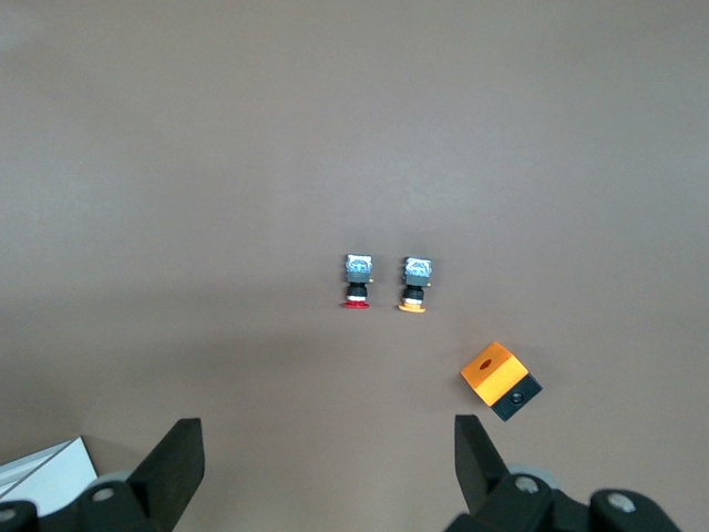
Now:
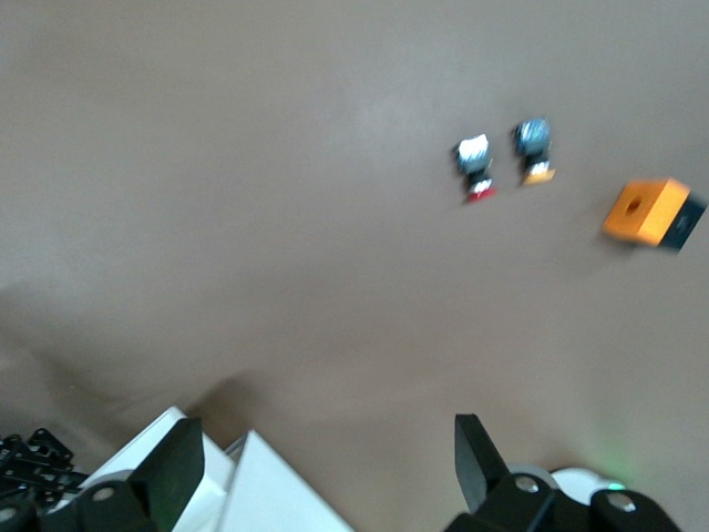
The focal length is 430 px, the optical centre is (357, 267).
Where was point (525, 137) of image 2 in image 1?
[409, 270]
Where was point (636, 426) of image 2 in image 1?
out of view
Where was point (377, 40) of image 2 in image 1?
[311, 143]
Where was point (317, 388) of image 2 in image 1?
[156, 421]
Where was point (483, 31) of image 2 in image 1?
[405, 168]
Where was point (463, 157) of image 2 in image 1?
[349, 267]
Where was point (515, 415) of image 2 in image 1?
[330, 514]
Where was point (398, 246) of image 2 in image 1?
[271, 322]
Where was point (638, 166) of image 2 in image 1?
[508, 330]
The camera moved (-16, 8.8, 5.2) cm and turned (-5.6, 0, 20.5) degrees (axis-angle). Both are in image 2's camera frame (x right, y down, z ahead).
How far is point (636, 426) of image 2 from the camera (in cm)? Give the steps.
Match in image 1: out of view, so can't triangulate
Depth by eye: about 67.8 cm
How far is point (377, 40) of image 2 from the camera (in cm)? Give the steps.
Match in image 1: (311, 143)
Lens distortion: small
Without the rotation = (311, 143) rotated by (5.6, 0, -20.5) degrees = (260, 122)
Shift in x = 260 - 377 = -117 px
Pixels from centre = 260 - 357 = -97 px
Depth = (focal length * move right - pixels from centre * move ahead) / shift = (430 * (-16) - (-97) * 5.2) / (-117) = (-6880 - (-504.4)) / (-117) = -6375.6 / (-117) = 54.5 cm
